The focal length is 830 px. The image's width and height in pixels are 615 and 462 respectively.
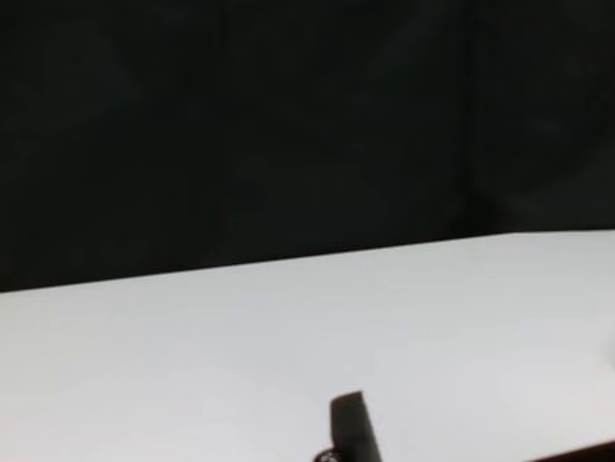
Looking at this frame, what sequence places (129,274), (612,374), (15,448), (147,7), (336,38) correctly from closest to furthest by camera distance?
(15,448), (612,374), (147,7), (336,38), (129,274)

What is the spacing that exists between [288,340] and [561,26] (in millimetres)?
280

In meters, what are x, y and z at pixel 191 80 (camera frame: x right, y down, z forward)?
(-0.070, -0.090, 0.501)

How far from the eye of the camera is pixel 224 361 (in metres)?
0.422

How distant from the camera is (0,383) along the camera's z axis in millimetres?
417

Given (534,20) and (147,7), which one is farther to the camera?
(534,20)

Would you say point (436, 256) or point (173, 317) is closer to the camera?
point (173, 317)

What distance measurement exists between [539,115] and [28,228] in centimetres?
34.3

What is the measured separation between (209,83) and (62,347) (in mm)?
176

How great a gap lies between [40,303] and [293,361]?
0.612ft

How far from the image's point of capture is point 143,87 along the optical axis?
497mm

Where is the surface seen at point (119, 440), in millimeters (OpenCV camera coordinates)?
(-80, 89, 358)

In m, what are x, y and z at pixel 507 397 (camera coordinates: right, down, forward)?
(0.089, 0.074, 0.369)

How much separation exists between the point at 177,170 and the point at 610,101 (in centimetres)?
29.4

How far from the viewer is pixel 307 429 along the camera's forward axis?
13.99 inches

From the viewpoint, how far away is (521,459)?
0.324 metres

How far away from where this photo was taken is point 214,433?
358mm

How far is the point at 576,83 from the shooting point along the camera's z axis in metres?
0.556

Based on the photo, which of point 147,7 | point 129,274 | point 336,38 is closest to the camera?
point 147,7

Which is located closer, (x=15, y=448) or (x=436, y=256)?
(x=15, y=448)

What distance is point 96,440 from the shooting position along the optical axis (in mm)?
360

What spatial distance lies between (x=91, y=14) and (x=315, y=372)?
239 mm

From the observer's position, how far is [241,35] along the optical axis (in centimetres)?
49.7
